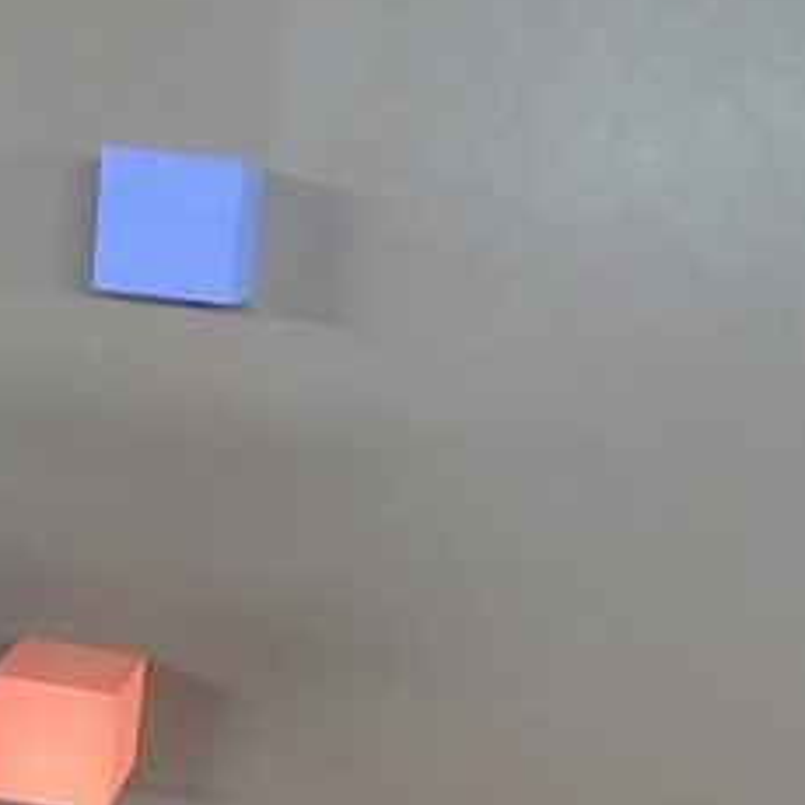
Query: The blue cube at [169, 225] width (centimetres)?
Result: 6.6
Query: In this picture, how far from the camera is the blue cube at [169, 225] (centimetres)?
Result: 56.4
